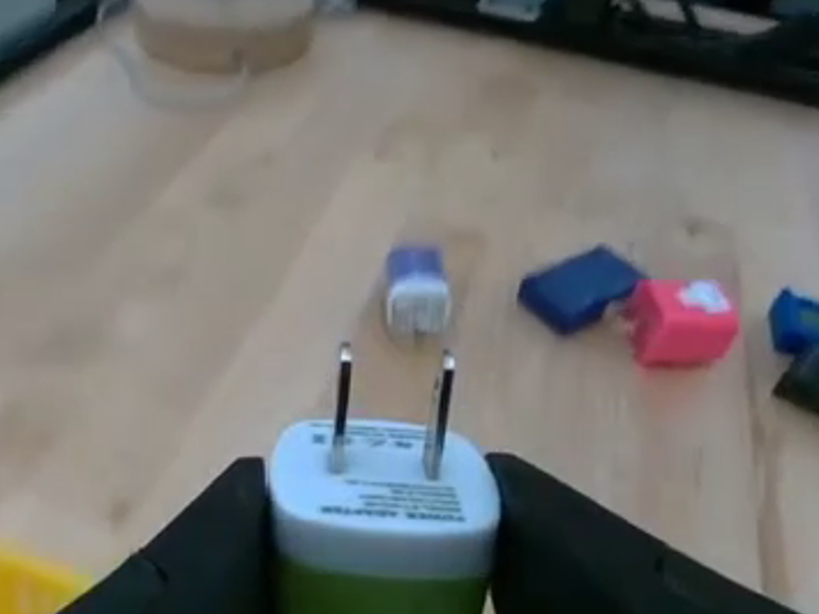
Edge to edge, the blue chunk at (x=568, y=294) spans 3.5 cm.
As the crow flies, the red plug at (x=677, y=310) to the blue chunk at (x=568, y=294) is 5.0 cm.
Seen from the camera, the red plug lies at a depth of 34.4 cm.
